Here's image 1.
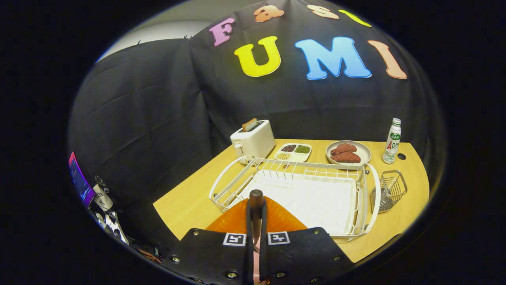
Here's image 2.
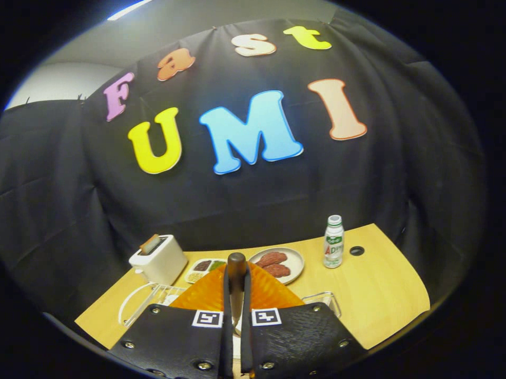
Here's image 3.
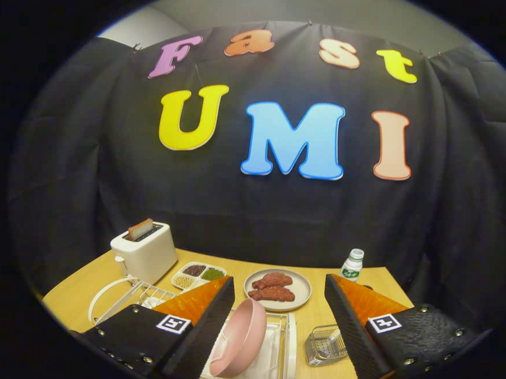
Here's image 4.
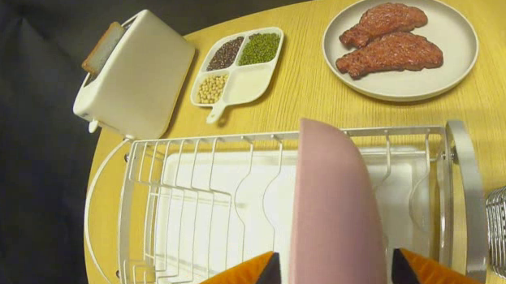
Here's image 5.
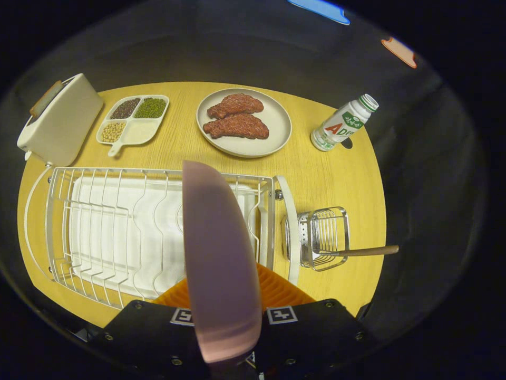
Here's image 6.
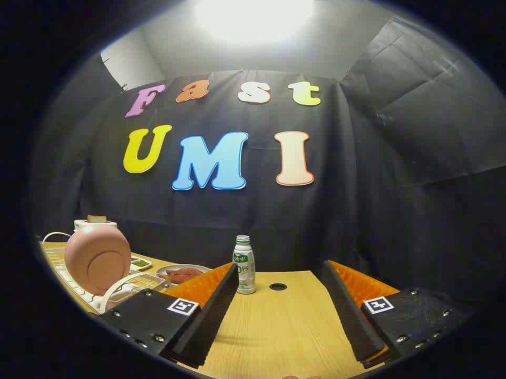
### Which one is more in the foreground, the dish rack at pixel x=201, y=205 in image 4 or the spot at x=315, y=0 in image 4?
the dish rack at pixel x=201, y=205 in image 4

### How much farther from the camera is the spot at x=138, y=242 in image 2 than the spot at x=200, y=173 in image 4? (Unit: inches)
18.4 in

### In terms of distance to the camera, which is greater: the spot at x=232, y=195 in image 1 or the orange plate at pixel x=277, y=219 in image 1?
the spot at x=232, y=195 in image 1

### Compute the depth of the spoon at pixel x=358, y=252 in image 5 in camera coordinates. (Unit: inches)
7.9 in

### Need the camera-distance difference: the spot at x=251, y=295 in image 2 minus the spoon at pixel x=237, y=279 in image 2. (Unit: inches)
-0.9 in

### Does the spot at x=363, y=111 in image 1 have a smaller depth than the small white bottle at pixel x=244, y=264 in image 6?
no

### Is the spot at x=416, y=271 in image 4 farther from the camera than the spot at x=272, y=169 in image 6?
no

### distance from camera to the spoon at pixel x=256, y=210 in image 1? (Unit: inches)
4.4 in

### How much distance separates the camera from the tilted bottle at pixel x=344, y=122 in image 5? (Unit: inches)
10.9 in

